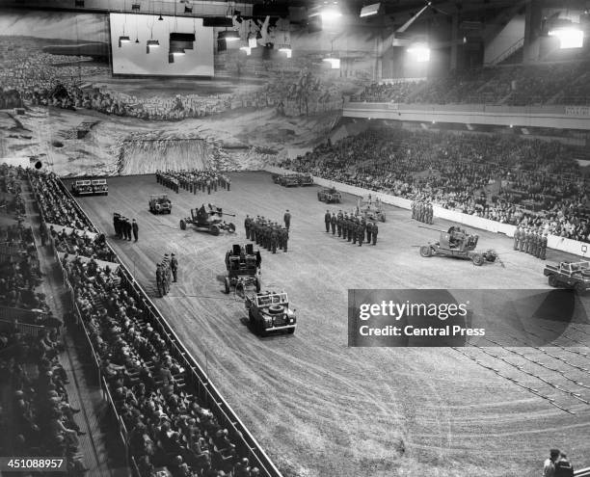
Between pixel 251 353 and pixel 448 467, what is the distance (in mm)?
5955

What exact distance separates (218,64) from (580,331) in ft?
136

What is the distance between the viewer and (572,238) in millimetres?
25094

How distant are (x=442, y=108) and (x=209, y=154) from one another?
21.0m

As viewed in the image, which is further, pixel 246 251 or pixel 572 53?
pixel 572 53

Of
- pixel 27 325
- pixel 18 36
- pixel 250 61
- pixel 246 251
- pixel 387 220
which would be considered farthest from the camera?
pixel 250 61

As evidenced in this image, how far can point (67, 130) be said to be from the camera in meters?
47.0

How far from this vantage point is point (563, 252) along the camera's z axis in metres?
24.8

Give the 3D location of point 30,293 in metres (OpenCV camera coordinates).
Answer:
(-6.71, 1.39, 15.19)

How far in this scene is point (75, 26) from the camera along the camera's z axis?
1796 inches

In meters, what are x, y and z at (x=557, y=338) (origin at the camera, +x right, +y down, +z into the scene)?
(6.80, 2.59, 15.49)

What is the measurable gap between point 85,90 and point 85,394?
39.9 metres

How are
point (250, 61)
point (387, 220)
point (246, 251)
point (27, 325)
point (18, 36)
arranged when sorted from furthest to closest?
point (250, 61)
point (18, 36)
point (387, 220)
point (246, 251)
point (27, 325)

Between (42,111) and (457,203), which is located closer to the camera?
(457,203)

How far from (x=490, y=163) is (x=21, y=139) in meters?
33.8

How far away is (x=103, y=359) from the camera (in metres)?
12.0

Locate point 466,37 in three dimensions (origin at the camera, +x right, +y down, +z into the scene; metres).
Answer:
(12.47, -14.68, 43.62)

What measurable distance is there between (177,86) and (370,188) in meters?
20.3

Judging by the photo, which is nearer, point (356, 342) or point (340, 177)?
point (356, 342)

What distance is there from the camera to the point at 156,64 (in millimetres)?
48469

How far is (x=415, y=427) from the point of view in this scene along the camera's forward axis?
448 inches

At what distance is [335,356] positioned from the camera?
14508 millimetres

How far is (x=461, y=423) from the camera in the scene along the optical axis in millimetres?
11469
